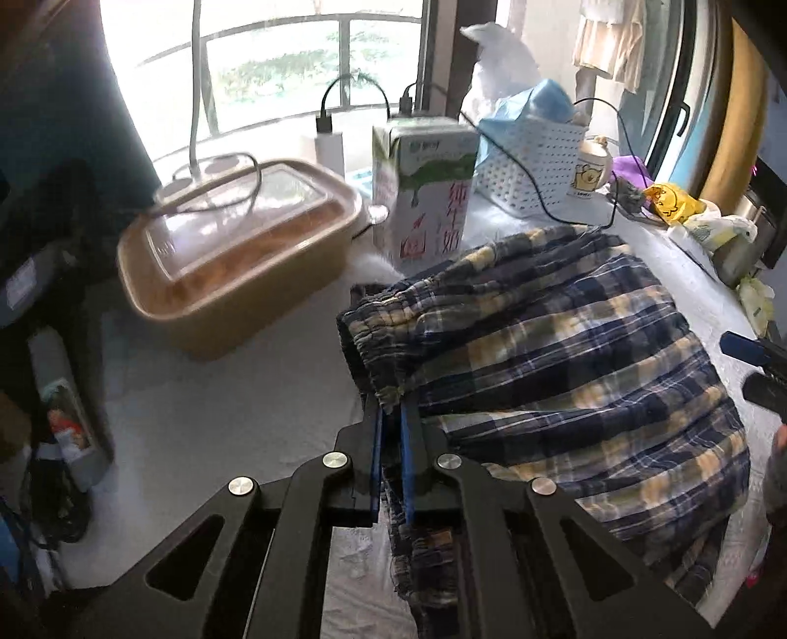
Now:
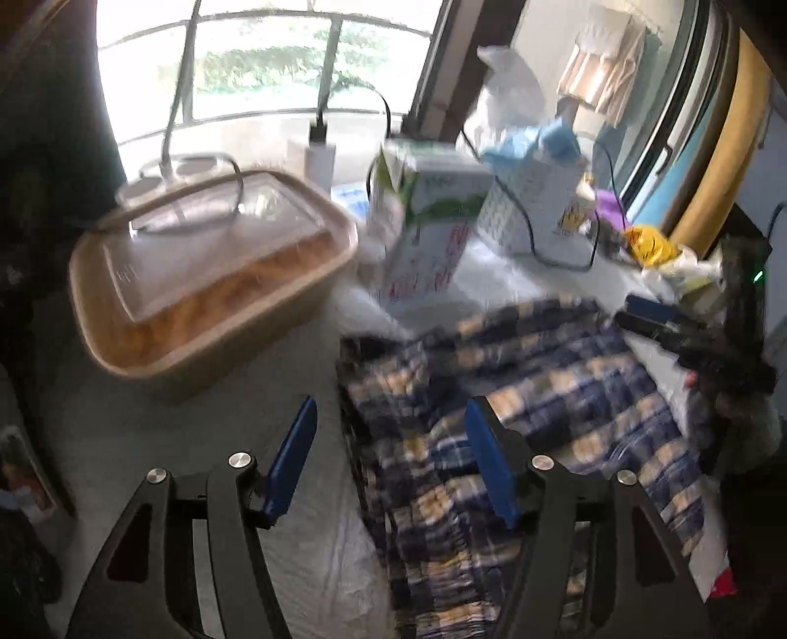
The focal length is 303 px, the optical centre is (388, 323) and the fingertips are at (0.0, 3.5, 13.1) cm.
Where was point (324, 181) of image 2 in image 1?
[337, 166]
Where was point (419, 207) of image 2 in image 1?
[410, 169]
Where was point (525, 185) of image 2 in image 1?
[524, 146]
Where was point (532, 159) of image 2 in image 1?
[526, 119]
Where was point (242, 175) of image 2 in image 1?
[261, 167]
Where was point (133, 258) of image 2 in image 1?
[171, 237]
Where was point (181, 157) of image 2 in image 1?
[207, 159]
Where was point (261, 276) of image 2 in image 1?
[276, 241]
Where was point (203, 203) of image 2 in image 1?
[228, 191]
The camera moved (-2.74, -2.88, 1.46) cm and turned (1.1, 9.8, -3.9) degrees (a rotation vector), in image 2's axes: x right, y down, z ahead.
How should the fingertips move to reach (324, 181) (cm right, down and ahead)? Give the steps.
Same point in image 1: (337, 166)
Lens distortion: significant, but it mostly cancels in the depth
With the camera's turn undone = (337, 166) rotated by (-1.1, -9.8, 3.9) degrees = (294, 162)
Disparity in x = 294 - 324 = -30 px
Pixels from centre = 294 - 388 = -94 px
Depth = (focal length × move right - pixels from centre × move ahead) / disparity = (303 × (-2.74) - (-94) × 1.46) / (-30) = (-830.22 - (-137.24)) / (-30) = -692.98 / (-30) = 23.1 cm
Right of the camera ≈ -5.4 cm
Down from the camera ≈ -12.0 cm
Offset = (right, down, depth) - fingertips = (-5.4, -12.0, 23.1) - (0.0, 3.5, 13.1) = (-5.4, -15.5, 10.0) cm
Between the fingers? no
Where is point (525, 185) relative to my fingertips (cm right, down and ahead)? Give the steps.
Same point in image 1: (524, 146)
Lens distortion: too large to triangulate
Depth by eye ≈ 23.9 cm
Right of the camera ≈ 12.6 cm
Down from the camera ≈ -12.9 cm
Offset = (right, down, depth) - fingertips = (12.6, -12.9, 23.9) - (0.0, 3.5, 13.1) = (12.6, -16.4, 10.8) cm
Between the fingers? no
